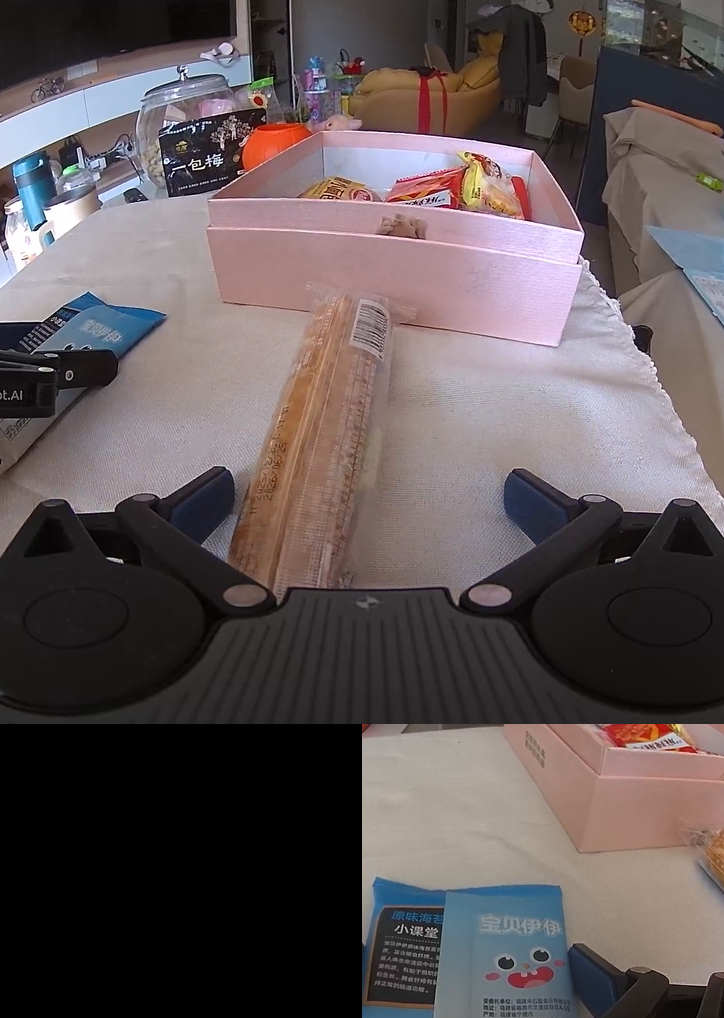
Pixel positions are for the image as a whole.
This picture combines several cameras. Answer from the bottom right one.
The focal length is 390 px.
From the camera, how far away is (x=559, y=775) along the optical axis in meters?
0.244

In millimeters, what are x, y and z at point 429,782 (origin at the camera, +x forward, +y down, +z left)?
(271, -65, 82)

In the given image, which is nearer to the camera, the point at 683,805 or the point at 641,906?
the point at 641,906

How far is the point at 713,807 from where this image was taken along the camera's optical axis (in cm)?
24.0

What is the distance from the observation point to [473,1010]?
0.120m

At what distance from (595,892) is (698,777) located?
98 millimetres

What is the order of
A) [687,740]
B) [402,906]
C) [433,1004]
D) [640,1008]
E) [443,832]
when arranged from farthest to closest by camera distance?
1. [687,740]
2. [443,832]
3. [402,906]
4. [433,1004]
5. [640,1008]

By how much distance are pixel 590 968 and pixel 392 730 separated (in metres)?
0.674

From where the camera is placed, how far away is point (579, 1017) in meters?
0.127

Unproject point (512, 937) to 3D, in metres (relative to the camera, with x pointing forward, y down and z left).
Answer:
(0.143, 0.025, 0.011)

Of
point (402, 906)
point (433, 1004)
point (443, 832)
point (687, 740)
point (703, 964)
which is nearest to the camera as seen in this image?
point (433, 1004)

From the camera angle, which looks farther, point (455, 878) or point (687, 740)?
point (687, 740)

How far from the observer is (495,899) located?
0.154m

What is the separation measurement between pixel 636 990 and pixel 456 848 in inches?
5.89

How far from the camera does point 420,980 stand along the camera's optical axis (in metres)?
0.124

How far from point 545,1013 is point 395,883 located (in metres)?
0.095

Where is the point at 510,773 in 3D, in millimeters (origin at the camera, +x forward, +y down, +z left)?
(300, -77, 24)

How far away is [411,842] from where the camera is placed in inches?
8.39

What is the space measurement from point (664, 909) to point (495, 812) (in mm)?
123

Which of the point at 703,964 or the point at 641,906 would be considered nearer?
the point at 703,964

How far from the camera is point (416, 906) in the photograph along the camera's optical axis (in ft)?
0.485

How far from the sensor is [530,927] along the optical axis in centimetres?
14.8

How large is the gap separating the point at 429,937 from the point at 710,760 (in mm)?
192
